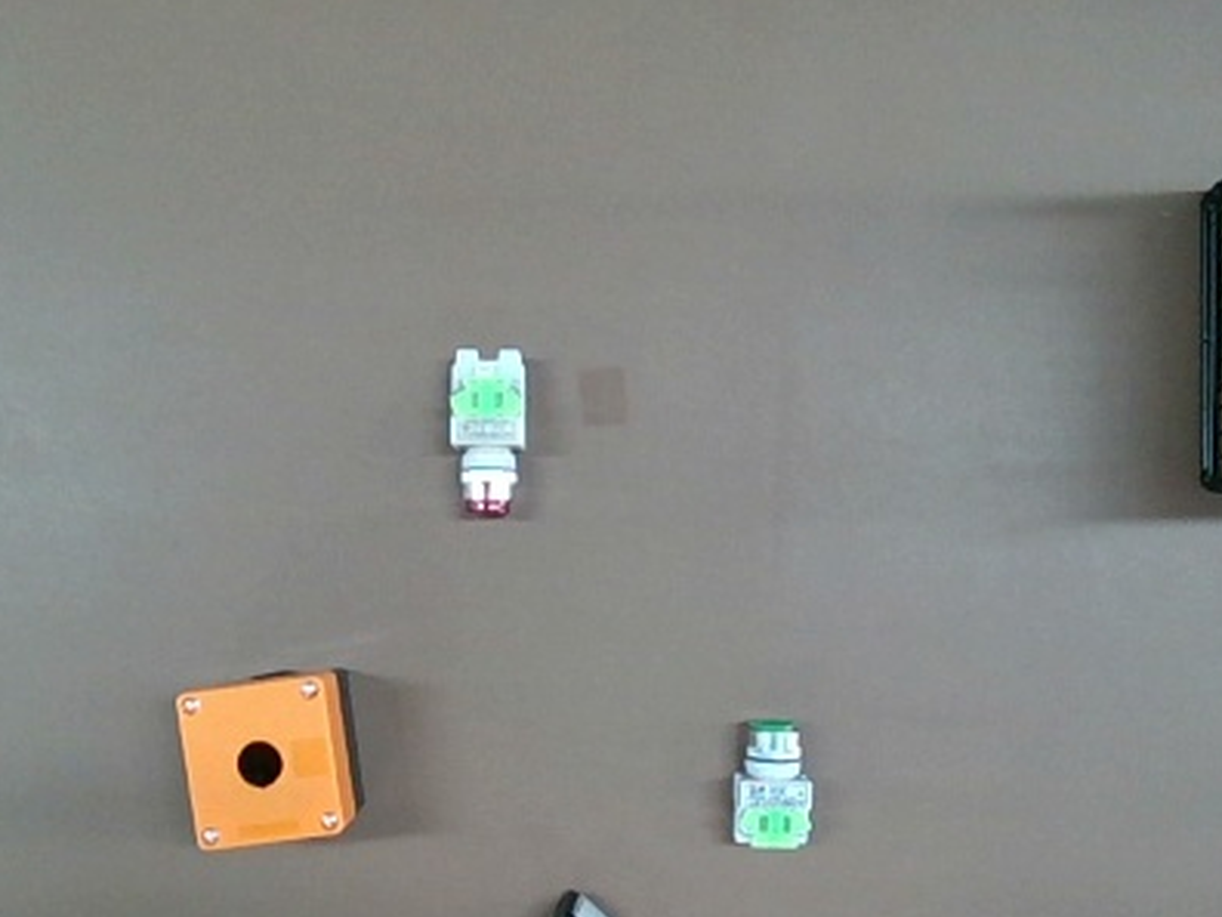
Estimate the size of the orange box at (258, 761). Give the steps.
Physical span ≈ 8.0 cm
Opposite edges: (185, 772), (353, 748)
Span in pixels = √((353 - 185)² + (772 - 748)²) = 170 px
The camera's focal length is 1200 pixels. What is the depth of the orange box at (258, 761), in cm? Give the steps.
Distance = focal length × physical span / span in pixels = 1200 × 8.0 / 170 = 56.5 cm
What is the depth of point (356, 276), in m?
0.620
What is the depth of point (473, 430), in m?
0.599
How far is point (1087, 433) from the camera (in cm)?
62.9
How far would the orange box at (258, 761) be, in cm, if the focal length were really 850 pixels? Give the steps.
Distance = focal length × physical span / span in pixels = 850 × 8.0 / 170 = 40.0 cm
